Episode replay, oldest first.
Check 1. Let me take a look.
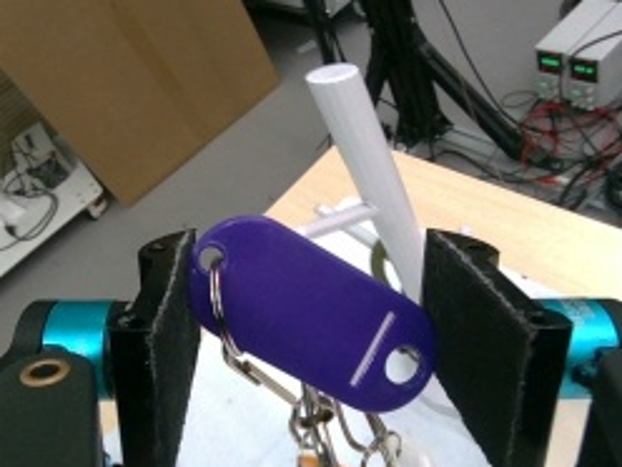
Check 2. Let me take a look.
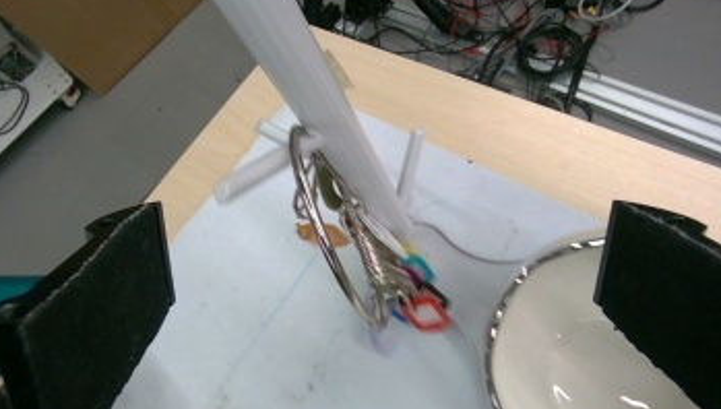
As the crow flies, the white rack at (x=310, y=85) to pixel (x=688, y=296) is 0.107 m.
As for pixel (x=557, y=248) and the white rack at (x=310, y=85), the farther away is pixel (x=557, y=248).
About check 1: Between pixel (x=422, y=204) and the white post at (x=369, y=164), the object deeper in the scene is pixel (x=422, y=204).
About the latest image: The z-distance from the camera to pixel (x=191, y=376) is 0.352 m.
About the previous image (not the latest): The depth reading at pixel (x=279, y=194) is 1.624 m.
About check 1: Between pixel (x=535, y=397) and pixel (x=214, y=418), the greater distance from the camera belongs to pixel (x=214, y=418).
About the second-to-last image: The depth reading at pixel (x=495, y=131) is 1.346 m.
